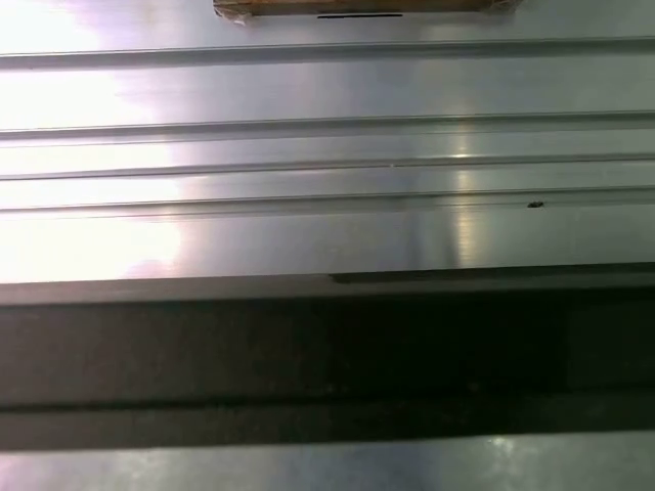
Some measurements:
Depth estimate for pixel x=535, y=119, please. Approximately 22.1 cm.
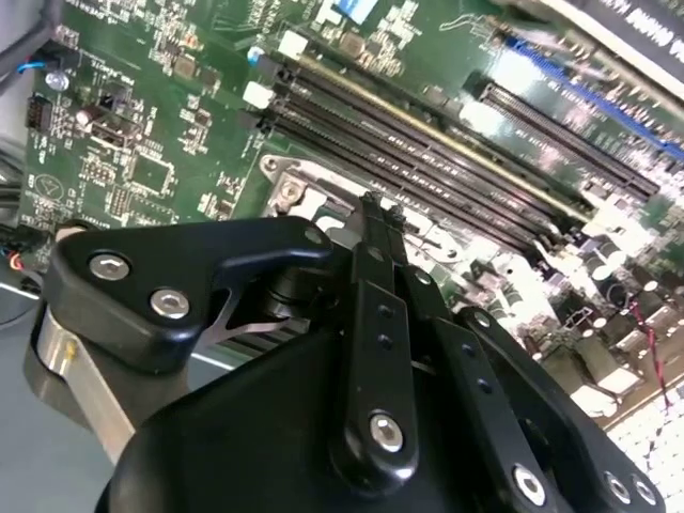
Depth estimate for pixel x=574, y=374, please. Approximately 22.0 cm.
